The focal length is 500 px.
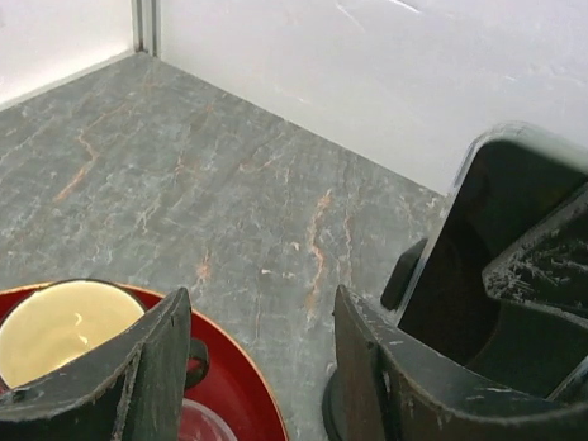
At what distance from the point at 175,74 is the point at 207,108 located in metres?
0.093

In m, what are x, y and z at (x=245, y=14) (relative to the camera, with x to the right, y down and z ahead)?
(-0.065, -0.270, 0.658)

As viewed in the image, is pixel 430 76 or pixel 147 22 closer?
pixel 430 76

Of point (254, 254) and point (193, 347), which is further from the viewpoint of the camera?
point (254, 254)

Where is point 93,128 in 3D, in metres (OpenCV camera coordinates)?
(-0.234, -0.107, 0.571)

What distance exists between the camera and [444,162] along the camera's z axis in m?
0.622

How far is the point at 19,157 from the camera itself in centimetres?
51.4

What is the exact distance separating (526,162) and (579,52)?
39.9 cm

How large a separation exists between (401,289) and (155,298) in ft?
0.722

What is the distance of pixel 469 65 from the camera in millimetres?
548

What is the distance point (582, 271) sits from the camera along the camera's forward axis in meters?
0.161

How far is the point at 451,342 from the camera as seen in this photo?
0.222 m

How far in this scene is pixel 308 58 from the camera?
0.644 m

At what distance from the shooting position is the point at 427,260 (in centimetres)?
21.5

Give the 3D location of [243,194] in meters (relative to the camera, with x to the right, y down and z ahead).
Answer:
(-0.054, -0.028, 0.532)

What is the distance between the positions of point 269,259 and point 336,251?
0.069 meters

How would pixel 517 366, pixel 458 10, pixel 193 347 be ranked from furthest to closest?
pixel 458 10 → pixel 193 347 → pixel 517 366

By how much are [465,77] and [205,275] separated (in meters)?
0.356

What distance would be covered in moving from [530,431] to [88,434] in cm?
5.2

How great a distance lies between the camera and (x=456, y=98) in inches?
22.58

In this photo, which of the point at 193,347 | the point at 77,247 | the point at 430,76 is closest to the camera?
the point at 193,347

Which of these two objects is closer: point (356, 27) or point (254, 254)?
point (254, 254)

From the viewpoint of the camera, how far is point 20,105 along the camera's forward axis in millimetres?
580
